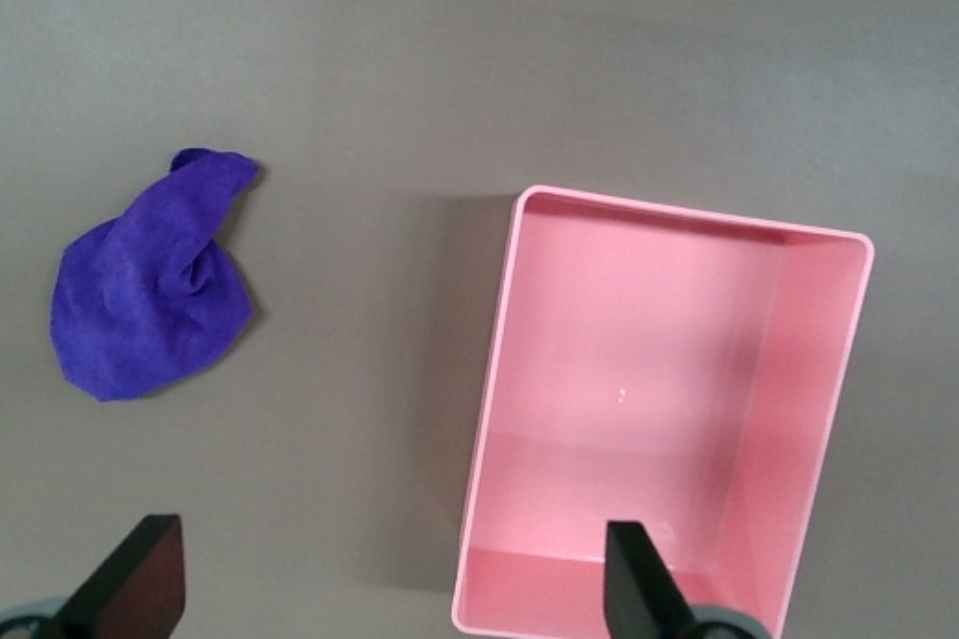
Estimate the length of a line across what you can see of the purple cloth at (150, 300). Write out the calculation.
Physical size: about 16.3 cm
Edges: (146, 392), (157, 183)
Apparent size = sqrt((157 - 146)^2 + (392 - 183)^2) = 209 px
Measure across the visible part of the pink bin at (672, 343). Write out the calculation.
Physical size: about 24.9 cm
Edges: (484, 404), (822, 458)
Apparent size = sqrt((822 - 484)^2 + (458 - 404)^2) = 342 px
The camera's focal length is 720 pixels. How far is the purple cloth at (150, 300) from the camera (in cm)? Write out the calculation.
Distance = focal length * physical size / apparent size = 720 * 16.3 / 209 = 56.2 cm
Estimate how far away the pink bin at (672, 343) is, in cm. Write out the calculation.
Distance = focal length * physical size / apparent size = 720 * 24.9 / 342 = 52.4 cm
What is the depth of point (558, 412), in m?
0.587
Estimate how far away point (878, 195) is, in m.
0.566
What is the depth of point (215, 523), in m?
0.597
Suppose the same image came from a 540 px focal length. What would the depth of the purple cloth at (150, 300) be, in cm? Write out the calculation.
Distance = focal length * physical size / apparent size = 540 * 16.3 / 209 = 42.1 cm
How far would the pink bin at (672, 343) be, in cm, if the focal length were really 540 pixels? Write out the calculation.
Distance = focal length * physical size / apparent size = 540 * 24.9 / 342 = 39.3 cm
